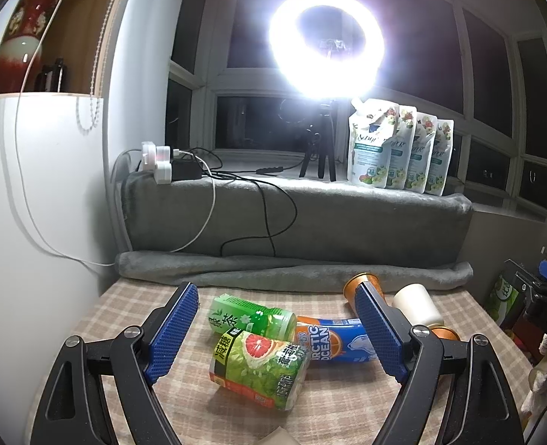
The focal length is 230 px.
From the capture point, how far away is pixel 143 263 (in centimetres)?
41.2

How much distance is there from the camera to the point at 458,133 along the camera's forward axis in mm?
1037

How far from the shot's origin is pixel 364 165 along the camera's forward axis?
51.5 centimetres

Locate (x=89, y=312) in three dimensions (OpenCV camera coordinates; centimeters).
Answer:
(-34.0, 16.5, 30.2)

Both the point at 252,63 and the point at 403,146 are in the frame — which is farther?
the point at 252,63

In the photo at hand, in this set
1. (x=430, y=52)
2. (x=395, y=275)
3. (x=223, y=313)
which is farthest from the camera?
(x=430, y=52)

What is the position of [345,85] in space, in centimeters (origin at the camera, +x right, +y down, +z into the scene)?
(15.7, -30.0, 42.9)

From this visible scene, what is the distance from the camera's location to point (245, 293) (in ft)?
1.389

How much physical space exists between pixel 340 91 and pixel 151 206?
0.471 metres

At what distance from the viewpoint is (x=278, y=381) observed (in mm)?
185

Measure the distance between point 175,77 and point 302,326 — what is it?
914 millimetres

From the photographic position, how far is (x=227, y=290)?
425mm

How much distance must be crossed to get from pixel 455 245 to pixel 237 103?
1119 millimetres

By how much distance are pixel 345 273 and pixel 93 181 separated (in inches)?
21.86

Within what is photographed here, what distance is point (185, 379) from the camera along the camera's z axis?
0.767 ft

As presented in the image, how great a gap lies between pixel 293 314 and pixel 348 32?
63.0 cm

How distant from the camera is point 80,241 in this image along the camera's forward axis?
343mm

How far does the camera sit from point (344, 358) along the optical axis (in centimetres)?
25.8

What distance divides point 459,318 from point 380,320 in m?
0.441

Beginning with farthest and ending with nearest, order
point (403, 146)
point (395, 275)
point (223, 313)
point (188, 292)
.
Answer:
point (403, 146) > point (395, 275) > point (223, 313) > point (188, 292)

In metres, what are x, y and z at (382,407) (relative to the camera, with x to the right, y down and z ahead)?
(0.136, 0.232, 0.196)

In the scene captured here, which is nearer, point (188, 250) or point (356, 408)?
point (356, 408)
